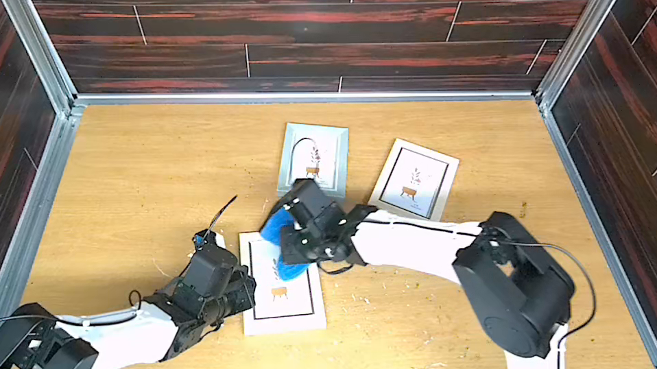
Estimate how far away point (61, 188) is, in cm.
108.2
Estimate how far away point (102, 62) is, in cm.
118.8
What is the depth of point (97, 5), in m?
1.055
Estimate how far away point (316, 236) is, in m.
0.774
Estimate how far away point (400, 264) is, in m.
0.634
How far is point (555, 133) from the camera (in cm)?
122.3
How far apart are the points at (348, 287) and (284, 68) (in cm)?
52.9
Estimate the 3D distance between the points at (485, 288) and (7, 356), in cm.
45.8
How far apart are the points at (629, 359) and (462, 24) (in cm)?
70.1
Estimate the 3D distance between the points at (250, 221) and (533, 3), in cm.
74.6
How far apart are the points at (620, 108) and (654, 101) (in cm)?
8.8
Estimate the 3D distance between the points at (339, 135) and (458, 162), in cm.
26.6
